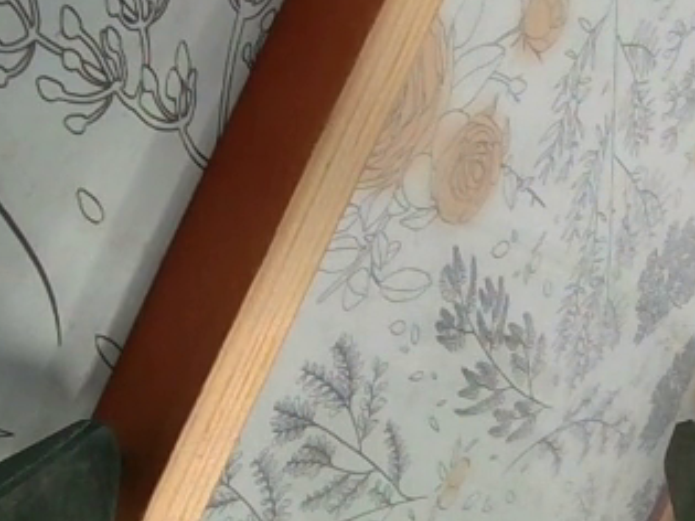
What depth does the camera see the spot at (x=336, y=177) at, in mm?
About 156 mm.

Depth estimate for the spot at (x=493, y=294), please. Give it in mm.
About 255 mm.

Is the separation between the spot at (x=241, y=486) and the camera under 130 mm?
No.

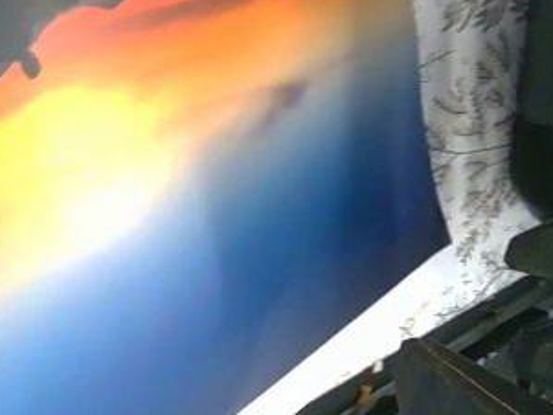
What depth does the camera see the spot at (x=348, y=134) at, in mm?
About 298 mm.

Depth estimate for the spot at (x=498, y=215), please. Give it in mm.
About 398 mm.

Is the separation between the spot at (x=315, y=142) and the camera under 100 mm?
No.

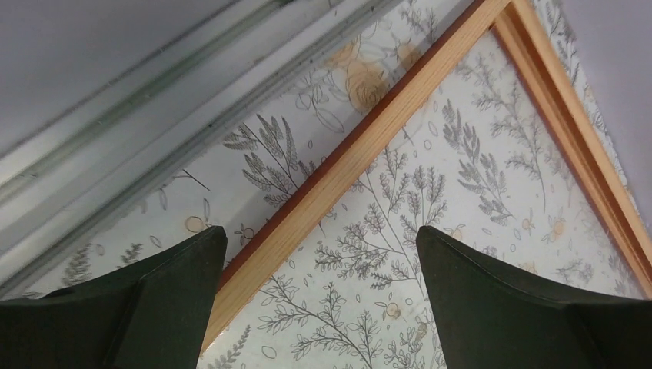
What depth does the camera see the spot at (x=52, y=155) at, in mm?
About 144 mm.

Depth estimate for the spot at (x=410, y=119), please. Give it in mm.
About 212 mm.

Is the separation between the spot at (x=307, y=77) and the camera under 450 mm?
Yes.

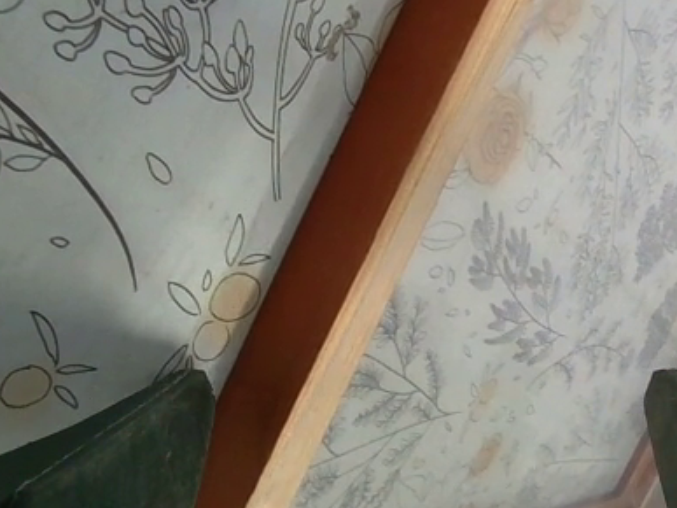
What depth does the camera see the spot at (x=663, y=209) at, in mm?
About 330 mm.

Depth estimate for the spot at (x=231, y=359), please. Give it in mm.
About 162 mm.

Is the separation between the spot at (x=427, y=396) and the camera under 100 mm?
No.

